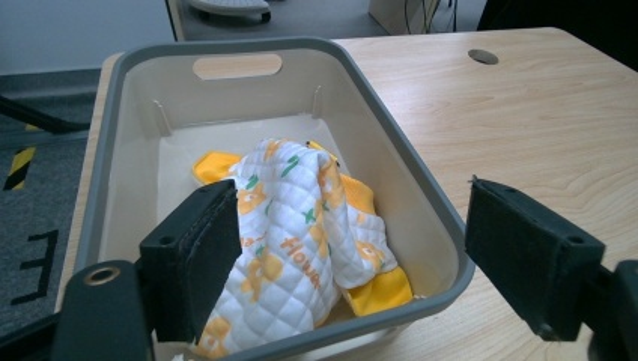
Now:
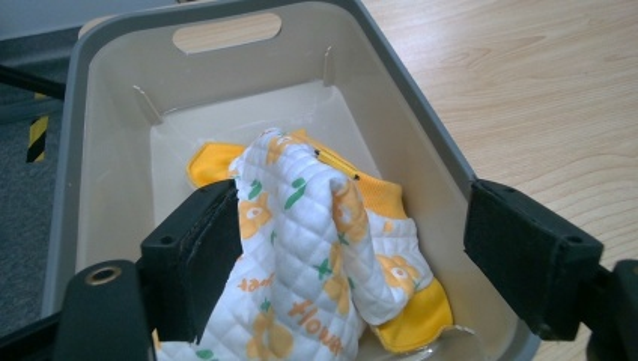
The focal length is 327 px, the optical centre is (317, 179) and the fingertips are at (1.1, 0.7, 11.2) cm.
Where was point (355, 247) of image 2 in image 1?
[334, 212]
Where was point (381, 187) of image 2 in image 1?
[356, 186]
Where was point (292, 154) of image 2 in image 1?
[287, 146]
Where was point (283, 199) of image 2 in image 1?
[279, 172]
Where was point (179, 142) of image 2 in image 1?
[186, 150]
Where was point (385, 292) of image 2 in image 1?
[357, 256]
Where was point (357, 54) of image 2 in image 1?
[341, 91]
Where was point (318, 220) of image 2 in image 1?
[307, 180]
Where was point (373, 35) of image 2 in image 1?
[357, 78]
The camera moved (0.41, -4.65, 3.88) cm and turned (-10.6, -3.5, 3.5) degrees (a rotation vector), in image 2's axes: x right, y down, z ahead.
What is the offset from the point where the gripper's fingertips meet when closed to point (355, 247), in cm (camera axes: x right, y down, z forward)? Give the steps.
Match in image 1: (334, 212)
Lens distortion: small
Without the rotation = (334, 212) rotated by (10.6, 3.5, -3.5) degrees = (354, 150)
Disparity in y = 150 - 247 = -97 px
Pixels from centre = 150 - 179 = -29 px
Depth = (focal length × move down - pixels from centre × move ahead) / disparity = (327 × (-4.65) - (-29) × 3.88) / (-97) = (-1520.55 - (-112.52)) / (-97) = -1408.03 / (-97) = 14.5 cm
Right of the camera = (x - centre x) × depth / focal length = (355 - 317) × 14.5 / 327 = 1.7 cm
Down from the camera = (y - centre y) × depth / focal length = (247 - 179) × 14.5 / 327 = 3.0 cm
From the fingertips = (right, down, depth) - fingertips = (1.7, 3.0, 14.5) - (1.1, 0.7, 11.2) = (0.6, 2.3, 3.3) cm
Between the fingers? no
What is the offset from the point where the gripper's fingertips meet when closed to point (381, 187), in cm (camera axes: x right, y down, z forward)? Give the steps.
Match in image 1: (356, 186)
Lens distortion: small
Without the rotation = (356, 186) rotated by (10.6, 3.5, -3.5) degrees = (376, 122)
Disparity in y = 122 - 187 = -65 px
Pixels from centre = 122 - 179 = -57 px
Depth = (focal length × move down - pixels from centre × move ahead) / disparity = (327 × (-4.65) - (-57) × 3.88) / (-65) = (-1520.55 - (-221.16)) / (-65) = -1299.39 / (-65) = 20.0 cm
Right of the camera = (x - centre x) × depth / focal length = (381 - 317) × 20.0 / 327 = 3.9 cm
Down from the camera = (y - centre y) × depth / focal length = (187 - 179) × 20.0 / 327 = 0.5 cm
From the fingertips = (right, down, depth) - fingertips = (3.9, 0.5, 20.0) - (1.1, 0.7, 11.2) = (2.8, -0.2, 8.8) cm
Between the fingers? no
